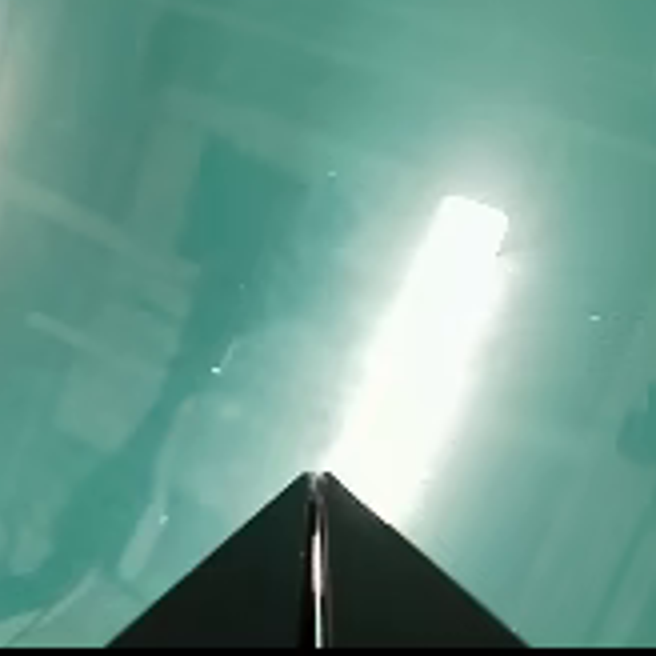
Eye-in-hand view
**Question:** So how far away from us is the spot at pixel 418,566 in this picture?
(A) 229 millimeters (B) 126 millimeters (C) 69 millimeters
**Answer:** (B)

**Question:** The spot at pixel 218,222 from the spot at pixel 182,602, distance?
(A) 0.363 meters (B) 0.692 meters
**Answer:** (A)

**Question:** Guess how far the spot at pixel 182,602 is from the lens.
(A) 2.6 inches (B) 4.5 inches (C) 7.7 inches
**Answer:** (B)

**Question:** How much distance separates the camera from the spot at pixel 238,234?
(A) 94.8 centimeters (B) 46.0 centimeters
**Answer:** (B)

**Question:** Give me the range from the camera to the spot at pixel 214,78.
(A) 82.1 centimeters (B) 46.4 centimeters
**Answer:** (B)

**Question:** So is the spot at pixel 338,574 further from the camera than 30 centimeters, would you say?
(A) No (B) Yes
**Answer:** (A)

